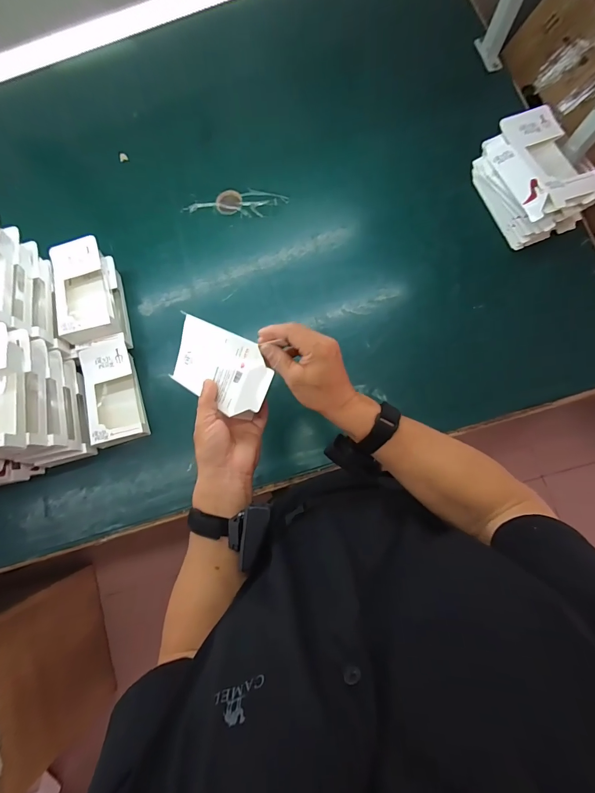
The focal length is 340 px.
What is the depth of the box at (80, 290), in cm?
66.4
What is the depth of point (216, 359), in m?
0.435
